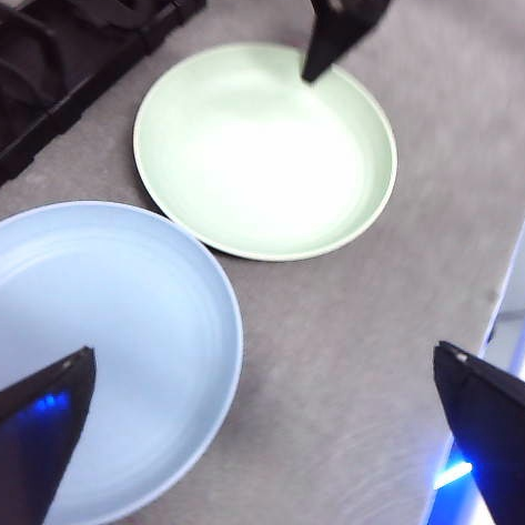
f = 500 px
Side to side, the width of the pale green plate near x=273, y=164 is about 8.1 in.
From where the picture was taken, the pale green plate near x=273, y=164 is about 16.0 in away.
